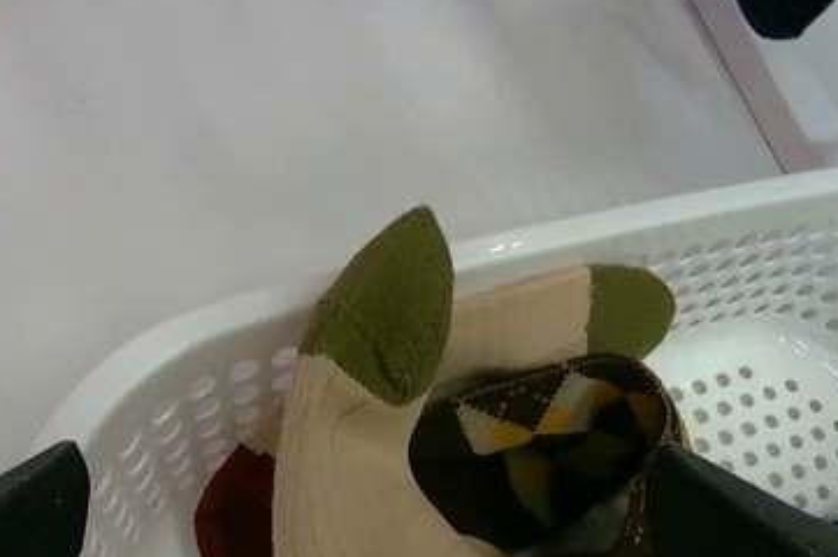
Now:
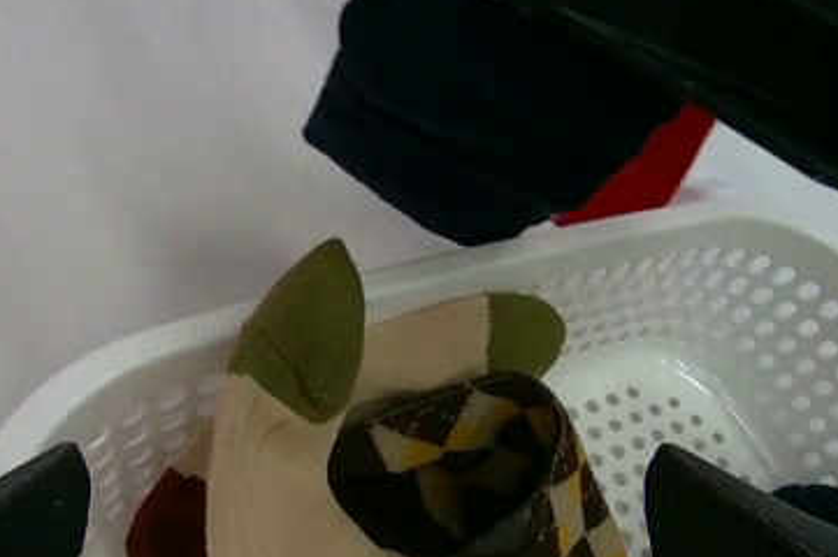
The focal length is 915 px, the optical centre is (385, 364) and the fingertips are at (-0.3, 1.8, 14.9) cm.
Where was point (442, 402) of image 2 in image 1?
[535, 383]
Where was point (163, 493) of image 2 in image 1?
[234, 468]
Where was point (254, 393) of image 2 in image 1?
[329, 372]
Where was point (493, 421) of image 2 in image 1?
[590, 404]
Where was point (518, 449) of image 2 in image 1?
[617, 434]
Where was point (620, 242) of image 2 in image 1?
[743, 211]
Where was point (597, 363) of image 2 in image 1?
[709, 339]
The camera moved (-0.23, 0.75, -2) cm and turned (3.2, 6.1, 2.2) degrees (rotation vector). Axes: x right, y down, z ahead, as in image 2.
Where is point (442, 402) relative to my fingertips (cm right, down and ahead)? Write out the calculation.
Same point in image 1: (535, 383)
Lens distortion: small
With the camera's turn undone = (535, 383) rotated by (-3.2, -6.1, -2.2) degrees = (438, 430)
Disparity in y = 430 - 402 = 28 px
Pixels from centre = 430 - 364 = 66 px
Depth = (focal length * move down - pixels from centre * move ahead) / disparity = (915 * 0.75 - 66 * (-2)) / 28 = (686.25 - (-132)) / 28 = 818.25 / 28 = 29.2 cm
Right of the camera = (x - centre x) * depth / focal length = (442 - 385) * 29.2 / 915 = 1.8 cm
Down from the camera = (y - centre y) * depth / focal length = (402 - 364) * 29.2 / 915 = 1.2 cm
Offset = (right, down, depth) - fingertips = (1.8, 1.2, 29.2) - (-0.3, 1.8, 14.9) = (2.1, -0.6, 14.3) cm
Is that point where the fingertips would close? no
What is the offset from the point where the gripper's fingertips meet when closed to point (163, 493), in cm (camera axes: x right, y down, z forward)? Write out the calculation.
Same point in image 1: (234, 468)
Lens distortion: small
With the camera's turn undone = (234, 468) rotated by (-3.2, -6.1, -2.2) degrees = (135, 531)
Disparity in y = 531 - 493 = 38 px
Pixels from centre = 531 - 364 = 167 px
Depth = (focal length * move down - pixels from centre * move ahead) / disparity = (915 * 0.75 - 167 * (-2)) / 38 = (686.25 - (-334)) / 38 = 1020.25 / 38 = 26.8 cm
Right of the camera = (x - centre x) * depth / focal length = (163 - 385) * 26.8 / 915 = -6.5 cm
Down from the camera = (y - centre y) * depth / focal length = (493 - 364) * 26.8 / 915 = 3.8 cm
Offset = (right, down, depth) - fingertips = (-6.5, 3.8, 26.8) - (-0.3, 1.8, 14.9) = (-6.2, 2.0, 11.9) cm
Is that point where the fingertips would close? no
